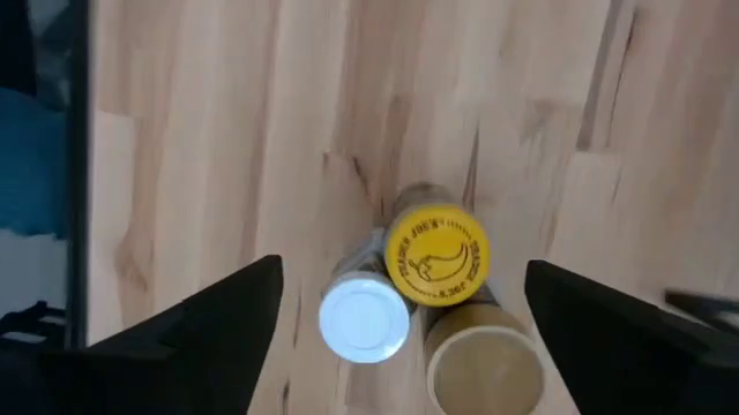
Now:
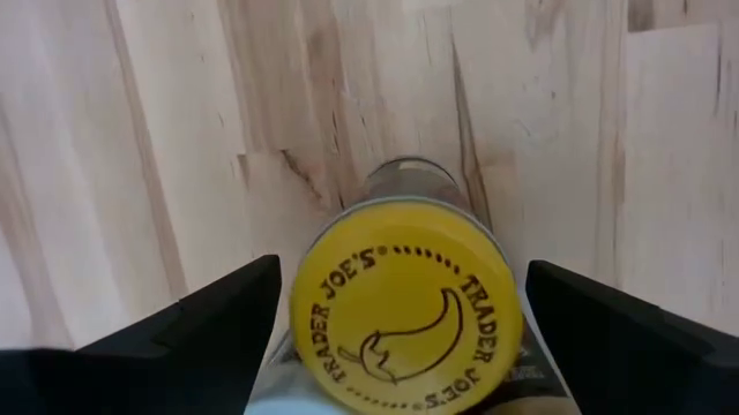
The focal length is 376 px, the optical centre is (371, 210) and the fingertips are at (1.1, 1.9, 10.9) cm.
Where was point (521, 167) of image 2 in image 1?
[498, 207]
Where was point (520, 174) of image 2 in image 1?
[496, 211]
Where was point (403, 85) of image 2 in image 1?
[441, 145]
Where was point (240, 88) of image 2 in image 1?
[340, 112]
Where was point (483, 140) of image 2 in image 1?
[480, 184]
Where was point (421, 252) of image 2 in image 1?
[457, 226]
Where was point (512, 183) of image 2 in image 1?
[490, 215]
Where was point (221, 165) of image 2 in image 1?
[311, 156]
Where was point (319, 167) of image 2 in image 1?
[374, 175]
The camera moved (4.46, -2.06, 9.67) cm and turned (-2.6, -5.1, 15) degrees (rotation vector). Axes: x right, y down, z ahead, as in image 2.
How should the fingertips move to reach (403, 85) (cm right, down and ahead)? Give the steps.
Same point in image 1: (441, 145)
Lens distortion: small
Corrected for the turn = (441, 145) rotated by (2.6, 5.1, -15) degrees = (455, 105)
Shift in x = 455 − 403 = 52 px
Pixels from centre = 455 − 371 = 84 px
Depth = (focal length × move right − pixels from centre × move ahead) ÷ shift = (376 × 4.46 − 84 × 9.67) ÷ 52 = (1676.96 − 812.28) ÷ 52 = 864.68 ÷ 52 = 16.6 cm
Right of the camera = (x − centre x) × depth ÷ focal length = (403 − 371) × 16.6 ÷ 376 = 1.4 cm
Down from the camera = (y − centre y) × depth ÷ focal length = (85 − 210) × 16.6 ÷ 376 = -5.5 cm
Offset = (right, down, depth) − fingertips = (1.4, -5.5, 16.6) − (1.1, 1.9, 10.9) = (0.3, -7.4, 5.7) cm
Would closing now pinch that exact spot? no
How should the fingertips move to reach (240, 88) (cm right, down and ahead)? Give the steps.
Same point in image 1: (340, 112)
Lens distortion: small
Corrected for the turn = (340, 112) rotated by (2.6, 5.1, -15) degrees = (346, 102)
Shift in x = 346 − 240 = 106 px
Pixels from centre = 346 − 371 = -25 px
Depth = (focal length × move right − pixels from centre × move ahead) ÷ shift = (376 × 4.46 − (-25) × 9.67) ÷ 106 = (1676.96 − (-241.75)) ÷ 106 = 1918.71 ÷ 106 = 18.1 cm
Right of the camera = (x − centre x) × depth ÷ focal length = (240 − 371) × 18.1 ÷ 376 = -6.3 cm
Down from the camera = (y − centre y) × depth ÷ focal length = (88 − 210) × 18.1 ÷ 376 = -5.9 cm
Offset = (right, down, depth) − fingertips = (-6.3, -5.9, 18.1) − (1.1, 1.9, 10.9) = (-7.4, -7.8, 7.2) cm
Would closing now pinch that exact spot? no
